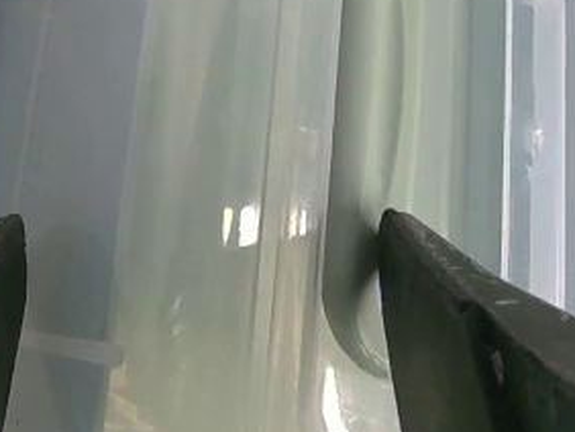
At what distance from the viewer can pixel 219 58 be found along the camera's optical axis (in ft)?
0.452

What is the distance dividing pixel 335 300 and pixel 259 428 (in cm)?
2.8

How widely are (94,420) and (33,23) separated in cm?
8.1

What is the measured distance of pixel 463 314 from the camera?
10.4cm

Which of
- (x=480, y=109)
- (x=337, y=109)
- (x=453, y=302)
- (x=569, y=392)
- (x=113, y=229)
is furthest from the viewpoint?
(x=480, y=109)

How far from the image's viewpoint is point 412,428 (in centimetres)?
13.0

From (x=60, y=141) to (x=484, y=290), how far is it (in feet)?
0.261

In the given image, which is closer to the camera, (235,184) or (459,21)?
(235,184)

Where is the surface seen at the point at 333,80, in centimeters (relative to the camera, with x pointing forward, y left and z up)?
(15.4, -0.9, 2.6)

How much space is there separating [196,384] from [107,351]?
0.016 m

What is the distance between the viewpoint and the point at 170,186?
13.1cm

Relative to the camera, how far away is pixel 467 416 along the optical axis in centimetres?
10.3

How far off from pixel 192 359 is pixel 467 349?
4.8 centimetres

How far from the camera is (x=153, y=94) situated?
132mm

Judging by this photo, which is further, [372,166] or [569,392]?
[372,166]

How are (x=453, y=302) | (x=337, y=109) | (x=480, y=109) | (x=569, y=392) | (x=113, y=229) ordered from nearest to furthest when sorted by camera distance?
(x=569, y=392) → (x=453, y=302) → (x=113, y=229) → (x=337, y=109) → (x=480, y=109)

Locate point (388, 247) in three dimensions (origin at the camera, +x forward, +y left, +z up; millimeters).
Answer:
(143, -17, -5)

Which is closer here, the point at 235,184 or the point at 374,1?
the point at 235,184

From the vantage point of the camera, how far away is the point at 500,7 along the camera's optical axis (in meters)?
0.188

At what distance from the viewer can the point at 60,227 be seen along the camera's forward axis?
0.456 ft

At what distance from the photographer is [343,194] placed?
153mm

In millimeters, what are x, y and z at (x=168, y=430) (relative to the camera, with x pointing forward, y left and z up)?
(128, 19, -34)

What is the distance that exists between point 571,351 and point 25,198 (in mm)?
101
